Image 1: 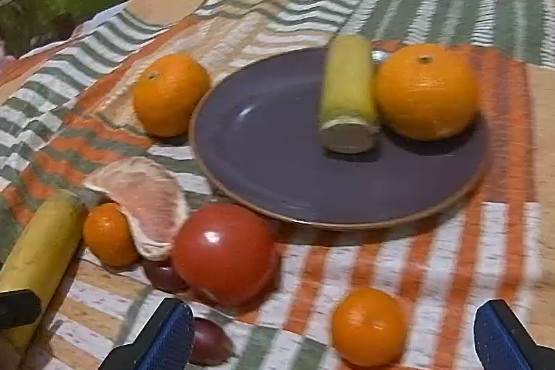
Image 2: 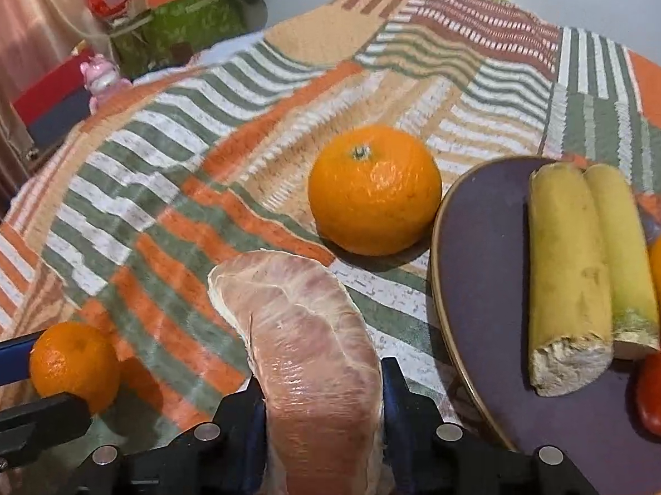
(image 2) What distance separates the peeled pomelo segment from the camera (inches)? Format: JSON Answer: {"answer_in": 4.0}
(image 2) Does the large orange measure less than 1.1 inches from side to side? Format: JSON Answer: {"answer": false}
